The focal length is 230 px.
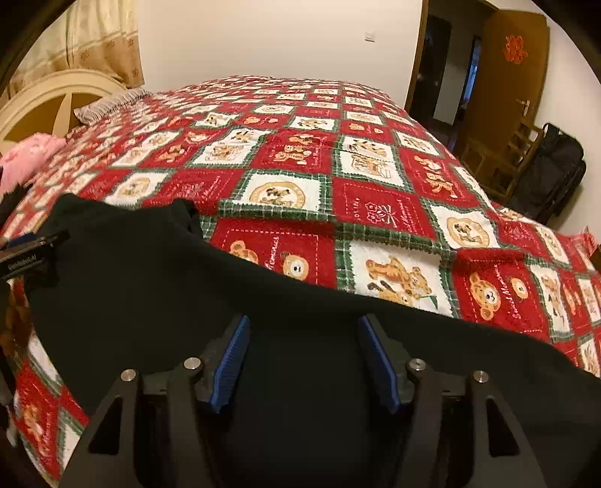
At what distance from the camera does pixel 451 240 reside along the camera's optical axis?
0.179 m

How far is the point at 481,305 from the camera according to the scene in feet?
0.431

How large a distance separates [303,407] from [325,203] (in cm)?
16.0

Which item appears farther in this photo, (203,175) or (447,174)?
(447,174)

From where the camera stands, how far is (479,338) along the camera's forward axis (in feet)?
0.350

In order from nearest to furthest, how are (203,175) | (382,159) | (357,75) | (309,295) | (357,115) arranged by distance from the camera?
(309,295), (203,175), (382,159), (357,115), (357,75)

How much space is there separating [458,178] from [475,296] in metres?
0.224

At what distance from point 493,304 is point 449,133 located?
4.167m

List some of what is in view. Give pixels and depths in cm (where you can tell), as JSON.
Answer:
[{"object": "black bag", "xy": [552, 176]}, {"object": "open door", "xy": [503, 75]}, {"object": "wooden chair", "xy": [503, 161]}, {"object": "pants", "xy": [150, 270], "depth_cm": 12.7}]

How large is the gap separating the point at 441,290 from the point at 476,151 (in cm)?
178.1

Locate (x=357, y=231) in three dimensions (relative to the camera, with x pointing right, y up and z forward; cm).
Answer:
(4.0, 2.0, 16.5)

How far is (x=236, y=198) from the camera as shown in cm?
20.2

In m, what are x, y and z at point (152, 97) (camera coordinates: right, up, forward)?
(-0.912, 0.977, 0.917)

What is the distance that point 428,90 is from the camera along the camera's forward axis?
2508 millimetres

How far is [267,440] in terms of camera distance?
7.4cm

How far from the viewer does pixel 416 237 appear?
0.160 m

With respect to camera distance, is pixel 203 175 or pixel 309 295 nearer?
pixel 309 295

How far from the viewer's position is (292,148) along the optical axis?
278 mm
